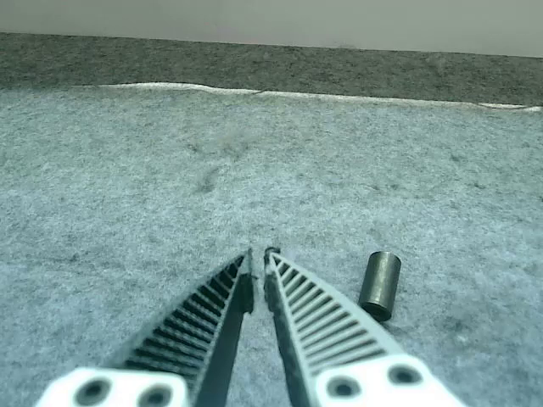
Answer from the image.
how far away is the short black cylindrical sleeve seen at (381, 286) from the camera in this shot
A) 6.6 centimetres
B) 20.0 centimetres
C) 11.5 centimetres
B
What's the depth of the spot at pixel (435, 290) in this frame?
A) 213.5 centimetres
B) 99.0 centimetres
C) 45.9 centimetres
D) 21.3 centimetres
D
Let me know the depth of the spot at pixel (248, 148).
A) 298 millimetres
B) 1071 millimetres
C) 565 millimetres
A
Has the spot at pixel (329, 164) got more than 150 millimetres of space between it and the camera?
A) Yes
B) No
A
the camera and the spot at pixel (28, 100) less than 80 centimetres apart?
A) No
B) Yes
B
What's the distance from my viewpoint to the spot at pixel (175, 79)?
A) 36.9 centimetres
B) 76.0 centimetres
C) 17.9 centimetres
A
